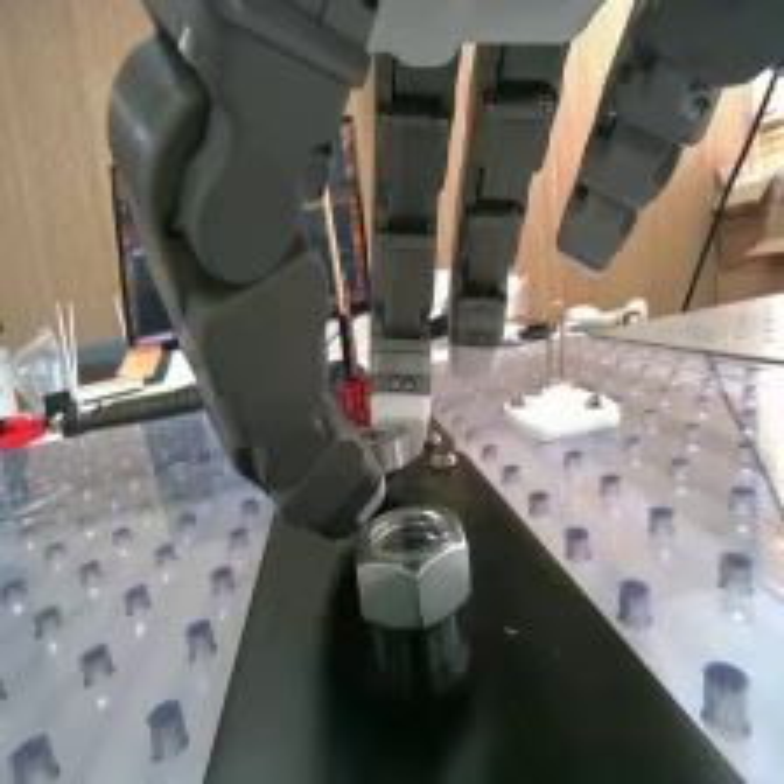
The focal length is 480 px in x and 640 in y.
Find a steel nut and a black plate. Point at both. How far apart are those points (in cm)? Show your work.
Steel nut: at (414, 579), depth ~ 7.4 cm
Black plate: at (544, 673), depth ~ 7.8 cm
Difference across the image ~ 2.5 cm
Depth difference = 7.8 - 7.4 = 0.4 cm
Total distance = sqrt(difference across the image**2 + depth difference**2) = sqrt(2.5**2 + 0.4**2) = 2.5 cm
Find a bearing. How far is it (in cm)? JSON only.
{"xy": [397, 446], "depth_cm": 14.5}
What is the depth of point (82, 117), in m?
2.44
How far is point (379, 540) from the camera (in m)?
0.09
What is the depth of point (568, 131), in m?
2.67
